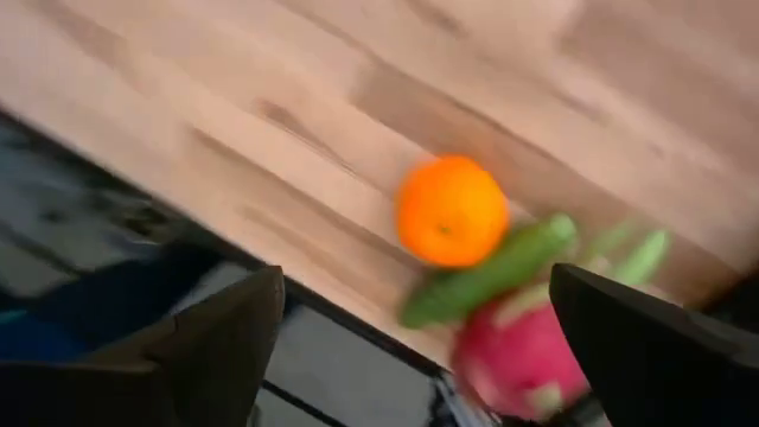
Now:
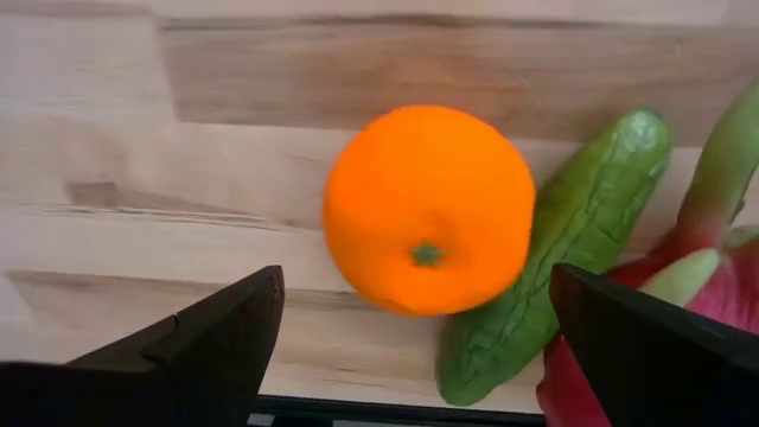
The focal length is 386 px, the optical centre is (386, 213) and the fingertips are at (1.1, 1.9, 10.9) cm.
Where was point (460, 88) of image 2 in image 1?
[490, 160]
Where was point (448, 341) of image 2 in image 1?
[418, 287]
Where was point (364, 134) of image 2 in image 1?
[442, 161]
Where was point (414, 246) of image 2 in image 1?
[440, 220]
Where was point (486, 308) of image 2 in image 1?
[449, 276]
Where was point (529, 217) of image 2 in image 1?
[495, 237]
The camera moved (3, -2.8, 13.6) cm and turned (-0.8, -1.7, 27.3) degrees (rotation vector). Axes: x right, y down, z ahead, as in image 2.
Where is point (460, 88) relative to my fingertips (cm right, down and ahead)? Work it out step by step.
Same point in image 1: (490, 160)
Lens distortion: small
Without the rotation = (490, 160) rotated by (0.8, 1.7, -27.3) degrees = (465, 109)
Shift in y = 109 - 88 = 21 px
Pixels from centre = 109 - 213 = -104 px
Depth = (focal length * move down - pixels from centre * move ahead) / shift = (386 * (-2.8) - (-104) * 13.6) / 21 = (-1080.8 - (-1414.4)) / 21 = 333.6 / 21 = 15.9 cm
Right of the camera = (x - centre x) * depth / focal length = (460 - 386) * 15.9 / 386 = 3.0 cm
Down from the camera = (y - centre y) * depth / focal length = (88 - 213) * 15.9 / 386 = -5.1 cm
From the fingertips = (right, down, depth) - fingertips = (3.0, -5.1, 15.9) - (1.1, 1.9, 10.9) = (1.9, -7.0, 5.0) cm
Between the fingers? no
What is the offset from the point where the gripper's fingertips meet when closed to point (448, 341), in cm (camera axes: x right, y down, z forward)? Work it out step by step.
Same point in image 1: (418, 287)
Lens distortion: small
Without the rotation = (418, 287) rotated by (0.8, 1.7, -27.3) degrees = (458, 256)
Shift in y = 256 - 341 = -85 px
Pixels from centre = 256 - 213 = 43 px
Depth = (focal length * move down - pixels from centre * move ahead) / shift = (386 * (-2.8) - 43 * 13.6) / (-85) = (-1080.8 - 584.8) / (-85) = -1665.6 / (-85) = 19.6 cm
Right of the camera = (x - centre x) * depth / focal length = (448 - 386) * 19.6 / 386 = 3.1 cm
Down from the camera = (y - centre y) * depth / focal length = (341 - 213) * 19.6 / 386 = 6.5 cm
From the fingertips = (right, down, depth) - fingertips = (3.1, 6.5, 19.6) - (1.1, 1.9, 10.9) = (2.0, 4.6, 8.7) cm
Between the fingers? no
